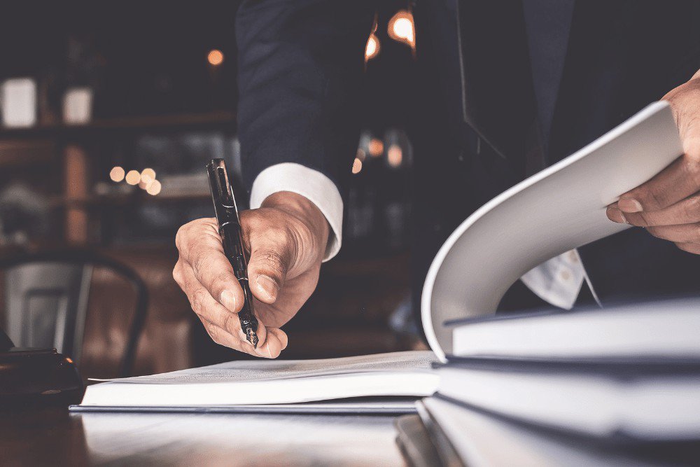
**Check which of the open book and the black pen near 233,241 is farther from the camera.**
Of the open book and the black pen near 233,241, the one sitting further away is the black pen.

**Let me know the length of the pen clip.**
Taking its longest dimension, the pen clip measures about 44 millimetres.

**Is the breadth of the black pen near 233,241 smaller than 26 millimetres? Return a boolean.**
true

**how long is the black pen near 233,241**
Based on the photo, the length of the black pen near 233,241 is estimated at 127 millimetres.

